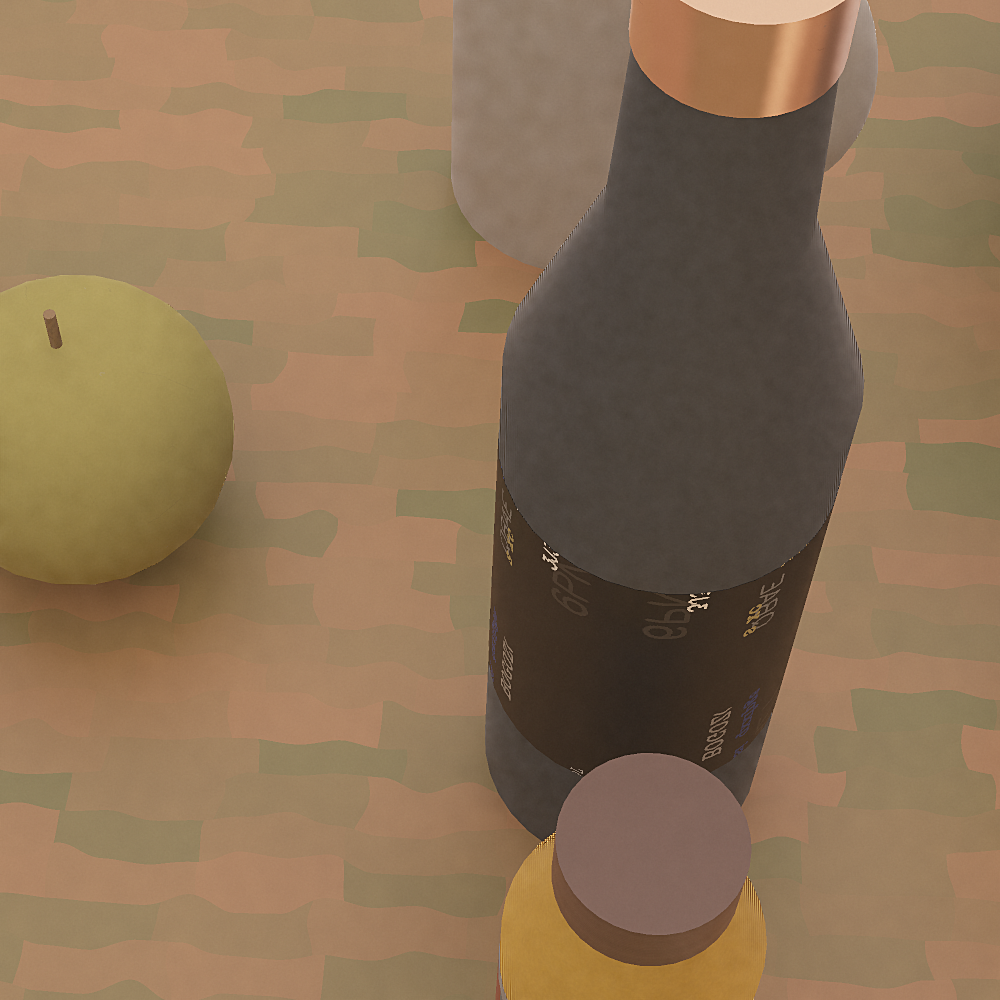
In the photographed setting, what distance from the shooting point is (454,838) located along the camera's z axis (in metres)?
0.458

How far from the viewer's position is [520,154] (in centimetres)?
51.1

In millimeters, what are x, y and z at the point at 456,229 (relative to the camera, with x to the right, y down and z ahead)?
(-11, -69, 549)

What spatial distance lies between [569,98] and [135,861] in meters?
0.195

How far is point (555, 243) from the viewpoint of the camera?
53.3 centimetres

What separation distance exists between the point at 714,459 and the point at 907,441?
0.196 m

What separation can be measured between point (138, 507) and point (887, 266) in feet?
0.684

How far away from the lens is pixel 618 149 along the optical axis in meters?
0.307

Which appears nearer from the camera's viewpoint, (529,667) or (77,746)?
(529,667)

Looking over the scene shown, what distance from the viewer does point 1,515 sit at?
447 millimetres

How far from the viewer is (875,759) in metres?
0.471

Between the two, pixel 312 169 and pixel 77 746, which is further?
pixel 312 169

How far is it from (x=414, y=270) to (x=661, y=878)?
25.0 cm

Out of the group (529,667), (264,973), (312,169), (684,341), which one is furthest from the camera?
(312,169)

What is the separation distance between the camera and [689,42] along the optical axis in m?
0.275

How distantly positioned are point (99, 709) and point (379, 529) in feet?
0.252

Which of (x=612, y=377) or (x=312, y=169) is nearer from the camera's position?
(x=612, y=377)

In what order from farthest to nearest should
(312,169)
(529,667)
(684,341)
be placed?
(312,169) > (529,667) > (684,341)

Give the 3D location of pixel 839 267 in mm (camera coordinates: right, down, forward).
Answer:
(86, -59, 545)

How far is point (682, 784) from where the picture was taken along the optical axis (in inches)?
13.10

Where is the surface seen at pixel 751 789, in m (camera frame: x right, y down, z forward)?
(0.055, 0.063, 0.466)

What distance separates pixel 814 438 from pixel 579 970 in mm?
92

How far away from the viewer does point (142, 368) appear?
44.9 cm
